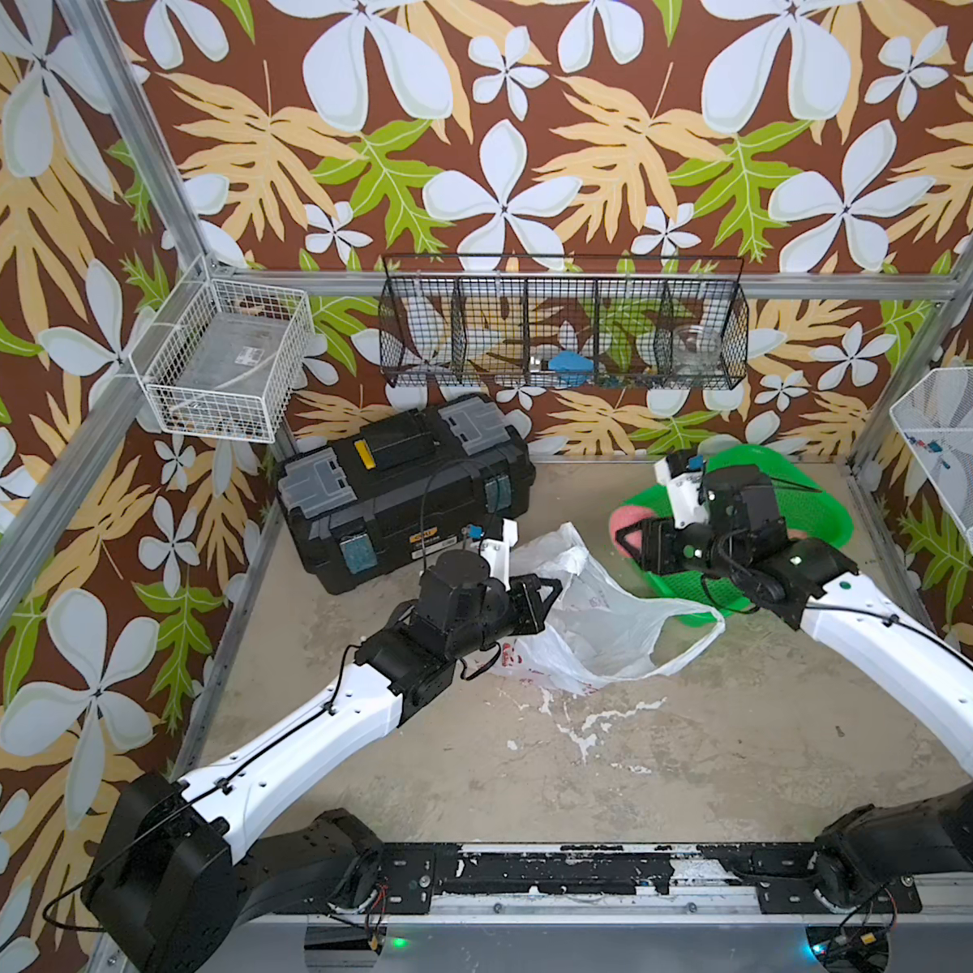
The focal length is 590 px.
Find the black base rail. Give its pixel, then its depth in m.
(777, 879), 0.757 m
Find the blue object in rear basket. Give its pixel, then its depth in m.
(572, 367), 0.961 m
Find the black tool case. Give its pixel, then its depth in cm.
(358, 510), 92.0 cm
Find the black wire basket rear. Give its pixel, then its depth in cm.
(474, 321), 99.9 cm
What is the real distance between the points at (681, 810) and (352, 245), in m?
0.961
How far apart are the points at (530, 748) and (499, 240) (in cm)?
76.6
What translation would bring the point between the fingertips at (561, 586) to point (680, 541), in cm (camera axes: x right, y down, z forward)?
13.7, -6.3, -8.4
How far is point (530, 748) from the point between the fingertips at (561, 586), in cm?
26.5
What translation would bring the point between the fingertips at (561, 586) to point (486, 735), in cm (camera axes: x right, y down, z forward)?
-10.9, 23.2, 10.3
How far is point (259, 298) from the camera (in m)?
0.935
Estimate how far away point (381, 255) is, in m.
0.916
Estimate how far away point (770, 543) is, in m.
0.610
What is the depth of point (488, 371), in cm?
110.3
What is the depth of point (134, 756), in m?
0.789
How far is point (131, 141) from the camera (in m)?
0.776
